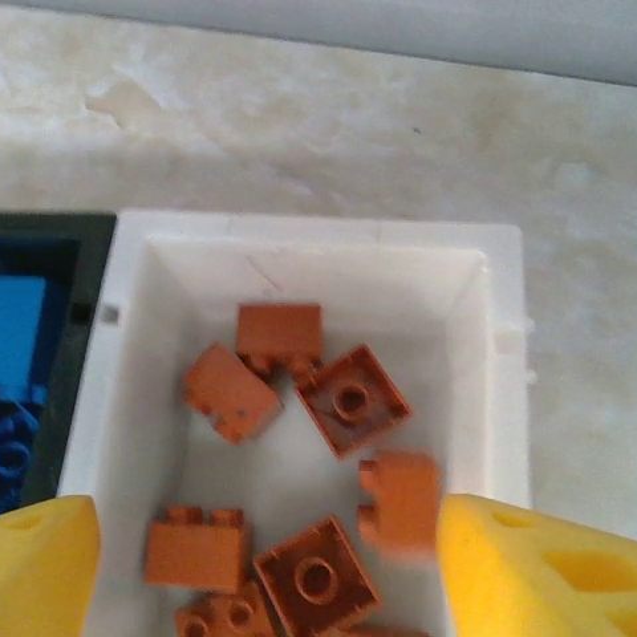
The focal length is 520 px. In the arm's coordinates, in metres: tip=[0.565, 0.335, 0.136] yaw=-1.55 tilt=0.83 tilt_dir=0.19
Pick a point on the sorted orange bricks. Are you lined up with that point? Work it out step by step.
Sorted orange bricks: at (352, 398)
Going straight down, the gripper lands at: (314, 522)
Gap right in the picture ≈ 0.016 m
Gap up in the picture ≈ 0.042 m
Picture right, in the arm's axes = (cos(yaw), sin(yaw)) = (cos(-1.55), sin(-1.55)) = (0.021, -1.000)
Picture up, in the arm's axes = (-sin(yaw), cos(yaw)) = (1.000, 0.021)
Move = gap right × picture right + gap up × picture up = 0.016 × (0.021, -1.000) + 0.042 × (1.000, 0.021) = (0.042, -0.015) m
Goal = tip + move = (0.565, 0.335) + (0.042, -0.015) = (0.607, 0.320) m
Distance to move = √(0.042² + (-0.015)²) = 0.045 m
Lined up (within 0.02 m)? 0.045 ≥ 0.02, so no
